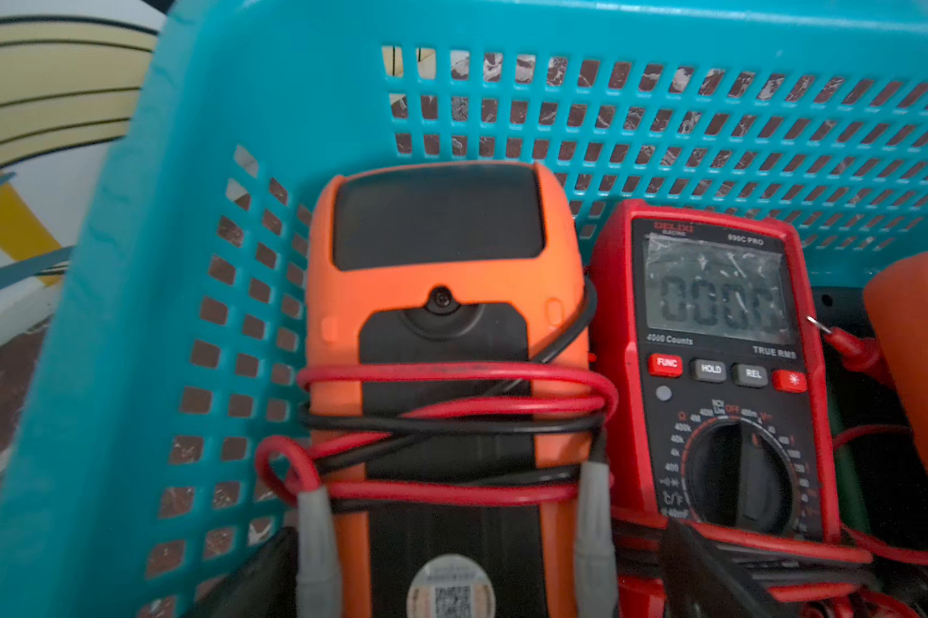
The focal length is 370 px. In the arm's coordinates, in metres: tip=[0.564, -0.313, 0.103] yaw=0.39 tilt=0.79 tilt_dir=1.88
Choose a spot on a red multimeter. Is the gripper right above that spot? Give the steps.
Red multimeter: pixel (704, 337)
Going straight down, the gripper lands at: (484, 540)
Gap right in the picture ≈ 0.084 m
Gap up in the picture ≈ 0.059 m
Picture right, in the arm's axes = (cos(yaw), sin(yaw)) = (cos(0.39), sin(0.39)) = (0.925, 0.380)
Picture up, in the arm's axes = (-sin(yaw), cos(yaw)) = (-0.380, 0.925)
Move = gap right × picture right + gap up × picture up = 0.084 × (0.925, 0.380) + 0.059 × (-0.380, 0.925) = (0.055, 0.086) m
Goal = tip + move = (0.564, -0.313) + (0.055, 0.086) = (0.619, -0.227) m
Length of the move = √(0.055² + 0.086²) = 0.102 m
Lined up (within 0.02 m)? 0.102 ≥ 0.02, so no
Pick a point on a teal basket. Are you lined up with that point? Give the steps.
Teal basket: pixel (830, 116)
Going straight down, the gripper lands at: (484, 540)
Gap right in the picture ≈ 0.127 m
Gap up in the picture ≈ 0.130 m
Picture right, in the arm's axes = (cos(yaw), sin(yaw)) = (cos(0.39), sin(0.39)) = (0.925, 0.380)
Picture up, in the arm's axes = (-sin(yaw), cos(yaw)) = (-0.380, 0.925)
Move = gap right × picture right + gap up × picture up = 0.127 × (0.925, 0.380) + 0.130 × (-0.380, 0.925) = (0.068, 0.169) m
Goal = tip + move = (0.564, -0.313) + (0.068, 0.169) = (0.632, -0.144) m
Length of the move = √(0.068² + 0.169²) = 0.182 m
Lined up (within 0.02 m)? 0.182 ≥ 0.02, so no
